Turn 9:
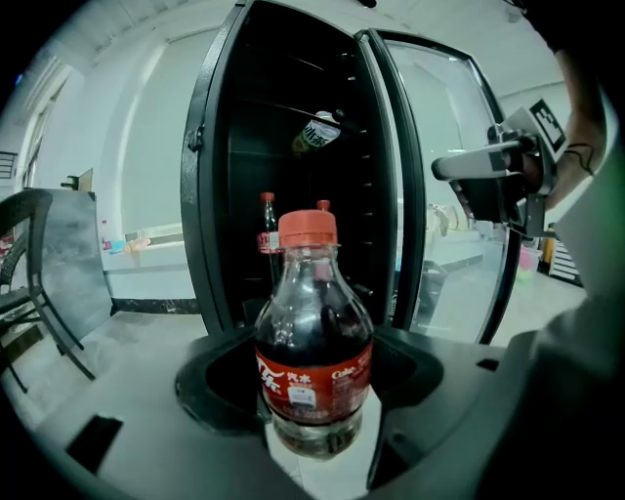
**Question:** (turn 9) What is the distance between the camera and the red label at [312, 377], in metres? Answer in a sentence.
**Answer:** The red label at [312, 377] sits 0.071 m from the camera.

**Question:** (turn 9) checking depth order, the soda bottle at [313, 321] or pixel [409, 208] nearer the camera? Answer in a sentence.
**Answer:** Checking the soda bottle at [313, 321] against pixel [409, 208], the one with less depth is the soda bottle at [313, 321].

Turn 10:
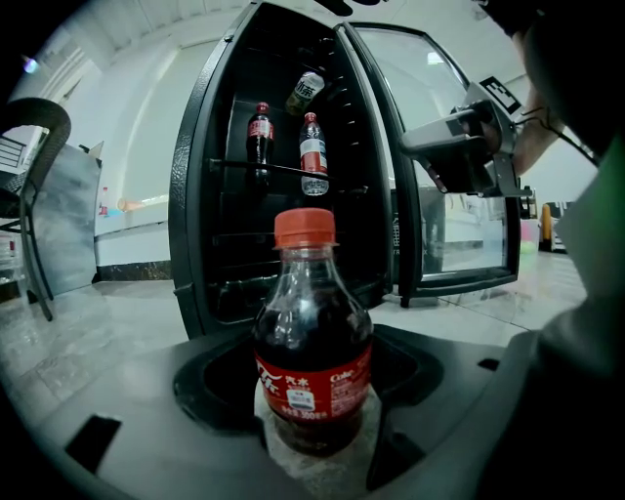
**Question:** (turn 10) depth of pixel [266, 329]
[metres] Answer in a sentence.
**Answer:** The distance between the lens and pixel [266, 329] is 0.092 m.

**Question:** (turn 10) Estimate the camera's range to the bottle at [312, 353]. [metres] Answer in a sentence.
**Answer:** The bottle at [312, 353] has a depth from the camera of 0.078 m.

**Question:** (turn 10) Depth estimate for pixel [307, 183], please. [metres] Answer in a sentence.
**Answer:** The range from the camera to pixel [307, 183] is 0.341 m.

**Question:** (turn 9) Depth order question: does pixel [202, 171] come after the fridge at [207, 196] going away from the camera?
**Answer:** Nope

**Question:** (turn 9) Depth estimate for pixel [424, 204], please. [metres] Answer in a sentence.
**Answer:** As far as I can tell, pixel [424, 204] is 0.237 m from the camera.

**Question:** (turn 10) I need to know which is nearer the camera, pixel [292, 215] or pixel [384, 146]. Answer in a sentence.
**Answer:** Of the two, pixel [292, 215] and pixel [384, 146], the one nearest the camera is pixel [292, 215].

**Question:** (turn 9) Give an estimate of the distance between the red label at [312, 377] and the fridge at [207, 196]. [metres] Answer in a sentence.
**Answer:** A straight line from the red label at [312, 377] to the fridge at [207, 196] would be 0.206 m long.

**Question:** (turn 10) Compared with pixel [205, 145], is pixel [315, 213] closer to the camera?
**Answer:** Yep

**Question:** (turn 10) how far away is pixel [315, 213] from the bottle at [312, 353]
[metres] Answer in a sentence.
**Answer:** Between the bottle at [312, 353] and pixel [315, 213], the distance is 0.089 m.

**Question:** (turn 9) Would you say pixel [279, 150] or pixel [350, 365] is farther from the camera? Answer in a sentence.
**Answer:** As for pixel [279, 150] and pixel [350, 365], the farther away is pixel [279, 150].

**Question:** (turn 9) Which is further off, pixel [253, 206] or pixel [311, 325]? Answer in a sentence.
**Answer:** Comparing how far pixel [253, 206] and pixel [311, 325] are from the camera, the farther is pixel [253, 206].

